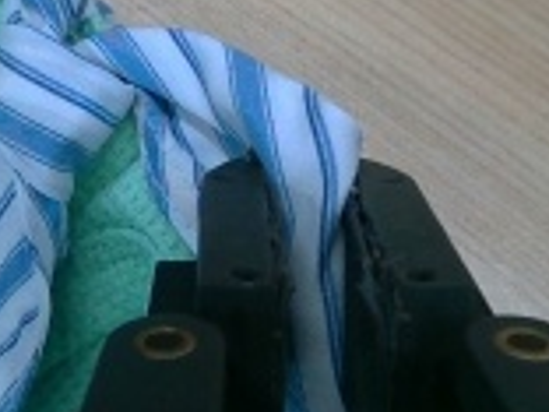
farther from lens, pixel (223,301) or pixel (156,255) ... pixel (156,255)
pixel (156,89) camera distance ... 9.2 cm
estimated depth of pixel (219,403) ... 6.1 cm
pixel (427,216) observed depth ... 8.5 cm
farther of pixel (209,258) and pixel (367,29) ... pixel (367,29)
